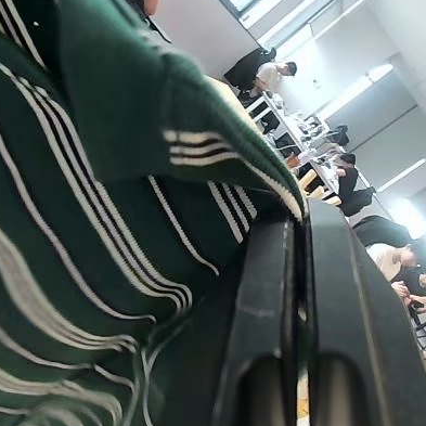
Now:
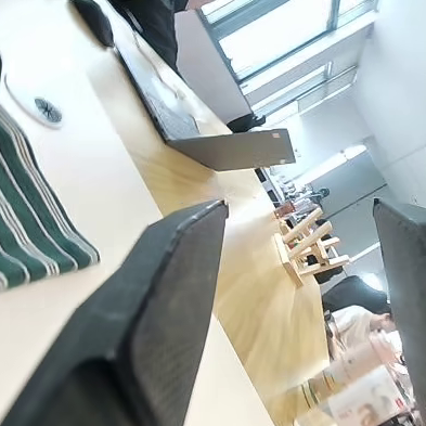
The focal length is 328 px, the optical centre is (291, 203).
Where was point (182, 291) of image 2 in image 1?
on the gripper
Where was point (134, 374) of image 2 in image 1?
on the gripper
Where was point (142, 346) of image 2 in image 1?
on the gripper
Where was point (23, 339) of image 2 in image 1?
out of view
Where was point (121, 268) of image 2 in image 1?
on the gripper
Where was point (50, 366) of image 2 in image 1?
on the gripper
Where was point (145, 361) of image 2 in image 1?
on the gripper
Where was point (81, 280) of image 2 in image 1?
out of view
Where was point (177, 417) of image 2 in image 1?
on the gripper
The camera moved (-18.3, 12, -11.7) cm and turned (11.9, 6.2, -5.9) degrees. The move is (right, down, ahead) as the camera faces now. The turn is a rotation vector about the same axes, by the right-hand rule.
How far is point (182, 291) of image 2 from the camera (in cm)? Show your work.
Same point in image 1: it moves with the camera, so can't triangulate
Estimated depth ≈ 7.1 cm
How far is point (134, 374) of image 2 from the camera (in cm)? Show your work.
Same point in image 1: it moves with the camera, so can't triangulate
Estimated depth ≈ 5.5 cm
